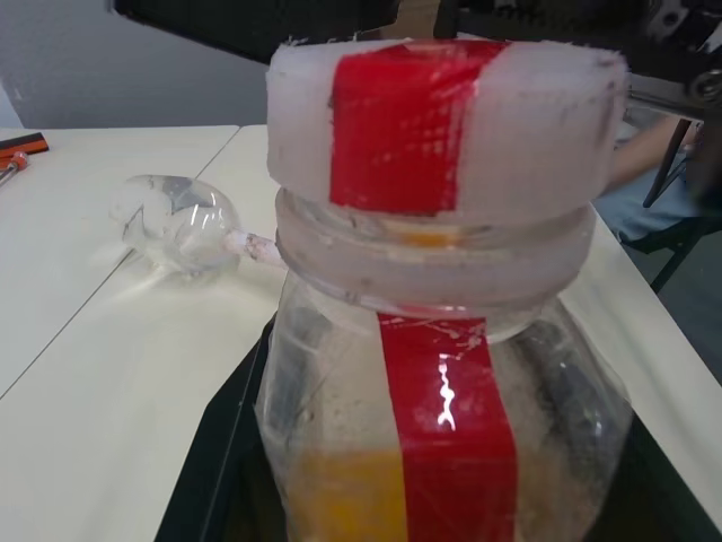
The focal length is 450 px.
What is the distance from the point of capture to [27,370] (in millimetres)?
267

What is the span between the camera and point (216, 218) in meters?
0.305

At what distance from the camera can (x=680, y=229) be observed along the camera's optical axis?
956 mm

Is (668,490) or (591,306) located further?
(591,306)

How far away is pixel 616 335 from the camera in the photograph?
269 millimetres

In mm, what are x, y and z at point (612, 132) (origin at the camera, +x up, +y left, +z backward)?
(20, -36, -64)

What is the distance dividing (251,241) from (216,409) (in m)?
0.239

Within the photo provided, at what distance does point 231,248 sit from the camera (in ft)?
1.008

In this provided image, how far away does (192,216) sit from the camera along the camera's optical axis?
305mm

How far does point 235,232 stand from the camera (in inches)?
12.01

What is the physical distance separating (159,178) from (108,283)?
0.089 metres

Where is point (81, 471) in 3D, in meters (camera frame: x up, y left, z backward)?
(-0.096, 0.135, -0.212)

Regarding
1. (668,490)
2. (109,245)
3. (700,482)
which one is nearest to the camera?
(668,490)

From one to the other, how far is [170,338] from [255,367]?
239mm

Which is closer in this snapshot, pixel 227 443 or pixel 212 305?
pixel 227 443

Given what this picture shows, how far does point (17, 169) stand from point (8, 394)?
412 mm

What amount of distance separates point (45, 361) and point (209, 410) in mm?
270

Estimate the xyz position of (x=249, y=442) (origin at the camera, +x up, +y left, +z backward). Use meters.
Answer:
(-0.024, 0.016, -0.062)

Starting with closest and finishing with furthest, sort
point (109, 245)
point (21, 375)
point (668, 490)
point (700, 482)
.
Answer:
point (668, 490)
point (700, 482)
point (21, 375)
point (109, 245)

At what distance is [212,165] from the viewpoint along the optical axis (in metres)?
0.515

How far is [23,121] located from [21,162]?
301mm

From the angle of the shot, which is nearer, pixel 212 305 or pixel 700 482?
pixel 700 482

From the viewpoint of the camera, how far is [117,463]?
0.215 m
